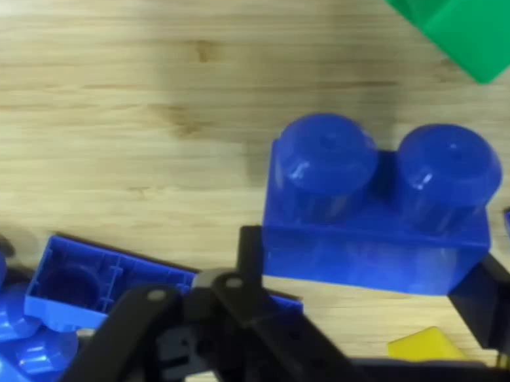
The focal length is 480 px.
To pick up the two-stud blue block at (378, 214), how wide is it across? 1.7 in
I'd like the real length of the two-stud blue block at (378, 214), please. 2.5 in
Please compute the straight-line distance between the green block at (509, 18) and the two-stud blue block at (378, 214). 2.4 in
